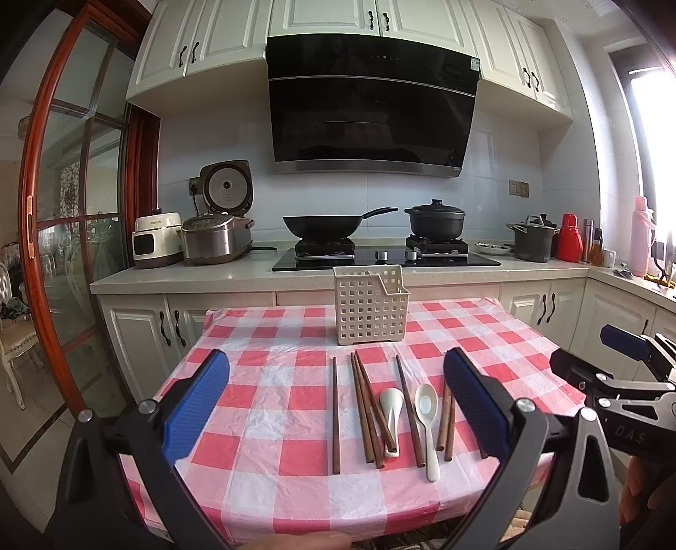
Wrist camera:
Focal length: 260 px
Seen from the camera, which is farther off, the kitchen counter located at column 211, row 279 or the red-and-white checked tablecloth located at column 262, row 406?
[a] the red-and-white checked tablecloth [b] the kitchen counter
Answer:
[b]
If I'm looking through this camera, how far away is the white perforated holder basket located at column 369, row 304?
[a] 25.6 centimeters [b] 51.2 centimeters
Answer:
[b]
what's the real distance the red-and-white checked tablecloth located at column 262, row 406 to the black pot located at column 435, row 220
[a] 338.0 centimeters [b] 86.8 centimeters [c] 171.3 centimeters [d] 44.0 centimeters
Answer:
[b]
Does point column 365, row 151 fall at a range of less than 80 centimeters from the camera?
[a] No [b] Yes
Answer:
[a]
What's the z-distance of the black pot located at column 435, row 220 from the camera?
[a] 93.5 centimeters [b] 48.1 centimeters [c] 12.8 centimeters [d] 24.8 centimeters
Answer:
[a]
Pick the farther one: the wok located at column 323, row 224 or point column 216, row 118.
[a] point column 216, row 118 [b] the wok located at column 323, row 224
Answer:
[a]
